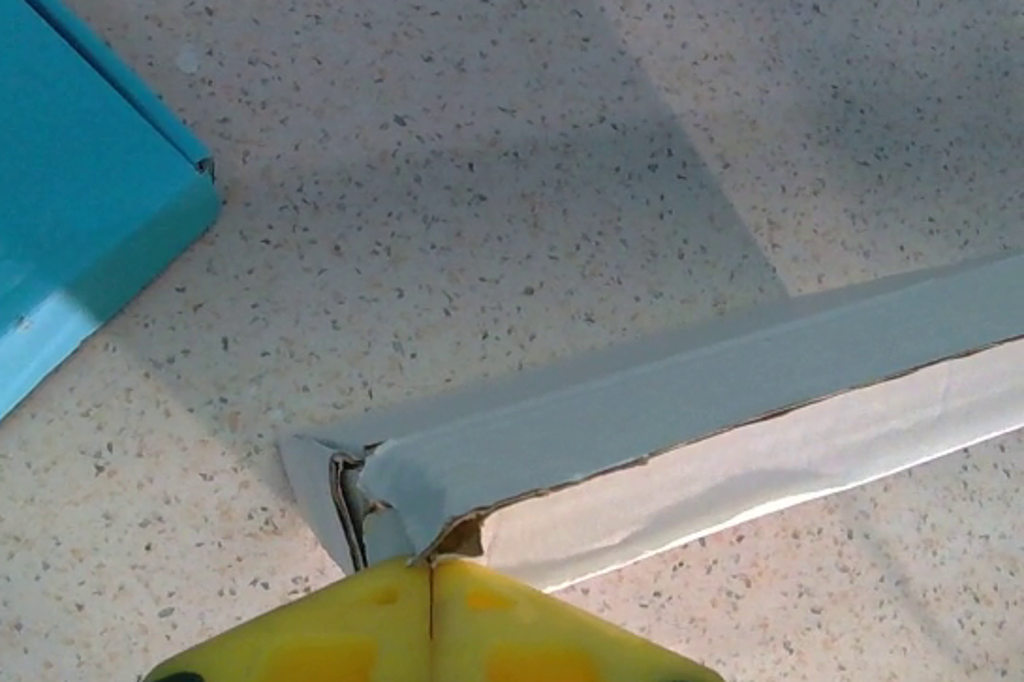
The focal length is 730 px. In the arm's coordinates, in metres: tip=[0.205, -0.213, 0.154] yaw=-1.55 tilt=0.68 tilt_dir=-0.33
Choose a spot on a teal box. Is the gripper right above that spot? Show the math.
Teal box: at (12, 185)
Going straight down, the gripper lands at: (316, 516)
Offset right in the picture ≈ -0.086 m
Offset up in the picture ≈ 0.089 m
Picture right, in the arm's axes = (cos(yaw), sin(yaw)) = (cos(-1.55), sin(-1.55)) = (0.021, -1.000)
Picture up, in the arm's axes = (-sin(yaw), cos(yaw)) = (1.000, 0.021)
Move = offset right × picture right + offset up × picture up = -0.086 × (0.021, -1.000) + 0.089 × (1.000, 0.021) = (0.087, 0.088) m
Target = tip + move = (0.205, -0.213) + (0.087, 0.088) = (0.292, -0.125) m
Length of the move = √(0.087² + 0.088²) = 0.124 m
Lined up (within 0.02 m)? 0.124 ≥ 0.02, so no
